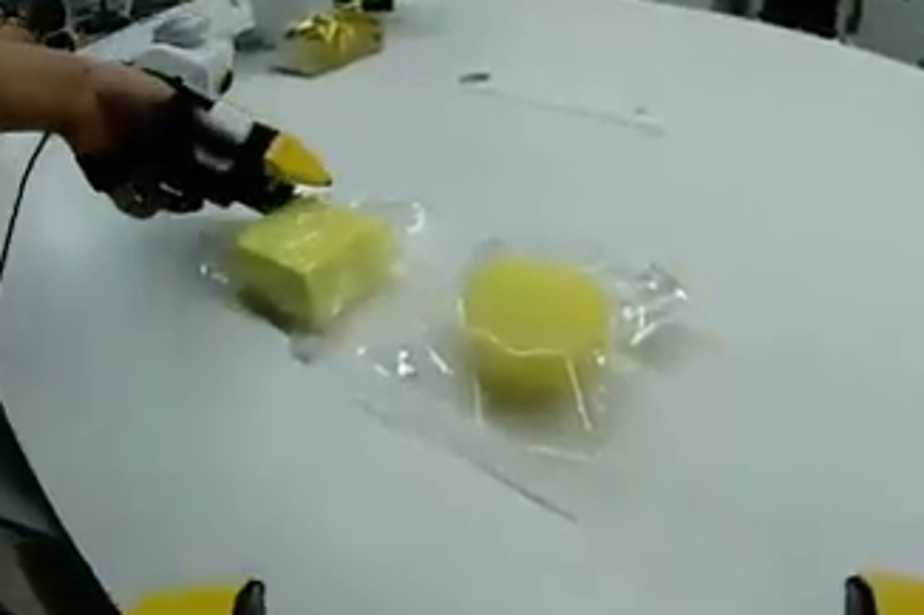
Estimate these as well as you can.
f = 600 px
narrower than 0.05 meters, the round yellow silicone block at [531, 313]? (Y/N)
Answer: N
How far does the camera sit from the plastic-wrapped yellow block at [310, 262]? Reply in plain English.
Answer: The distance between the lens and the plastic-wrapped yellow block at [310, 262] is 0.328 meters.
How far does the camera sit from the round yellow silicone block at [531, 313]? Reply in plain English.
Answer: The camera is separated from the round yellow silicone block at [531, 313] by 0.297 meters.
